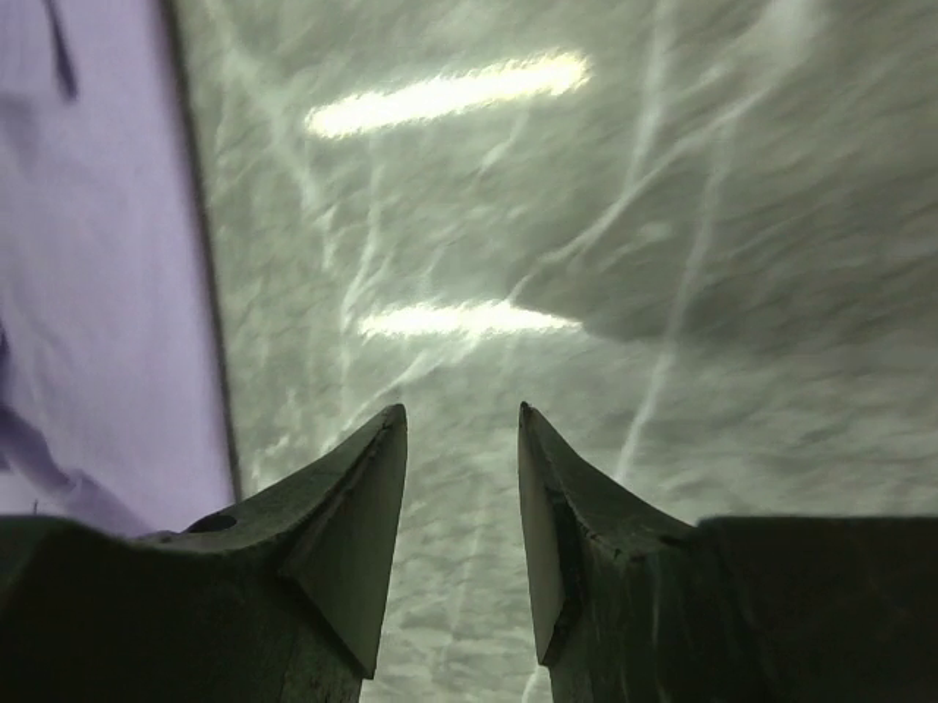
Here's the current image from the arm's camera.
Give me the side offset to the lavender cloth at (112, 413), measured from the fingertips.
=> left 17.7 cm
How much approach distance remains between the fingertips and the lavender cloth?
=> 7.3 cm
